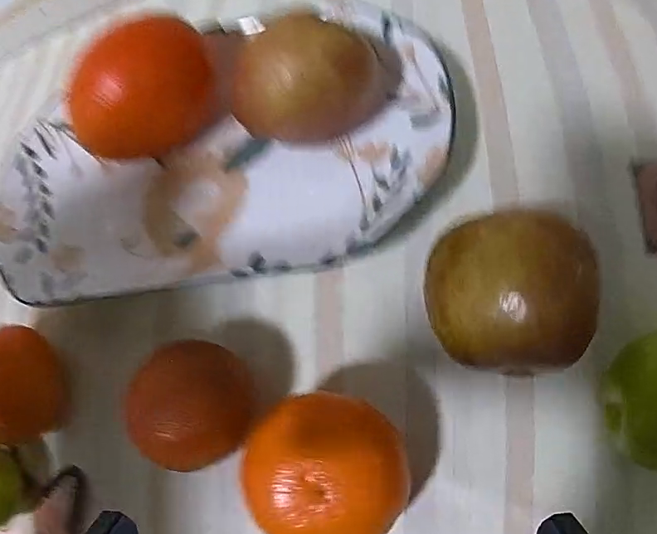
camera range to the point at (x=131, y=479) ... 8.9 in
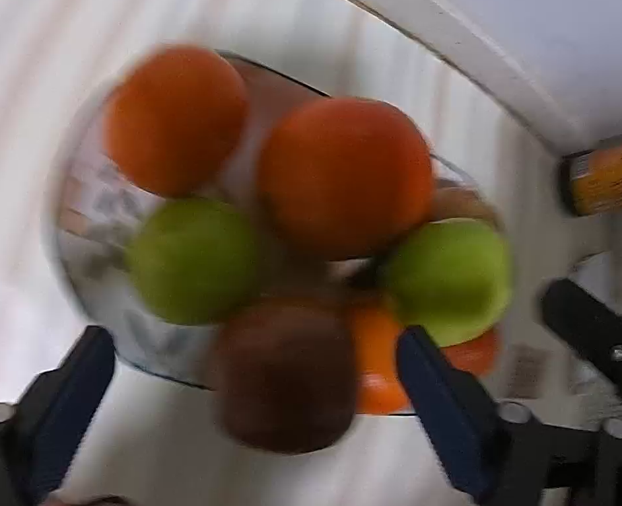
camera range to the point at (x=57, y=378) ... 3.0 in
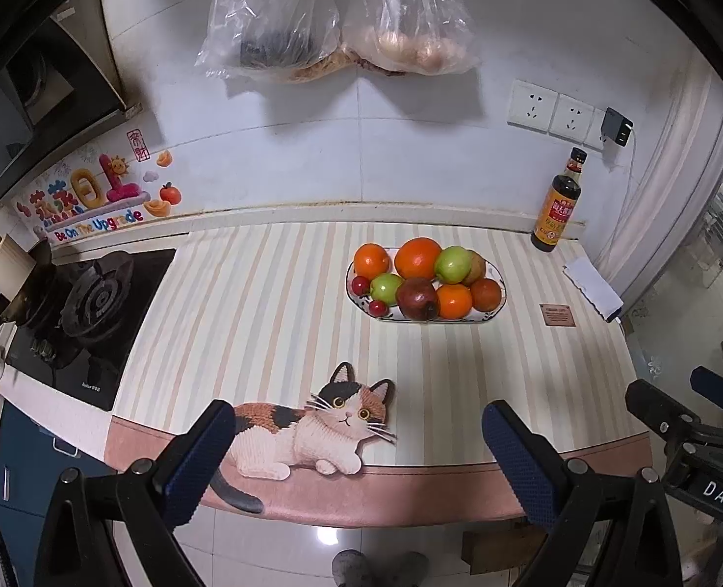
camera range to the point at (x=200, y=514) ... 33.1 in
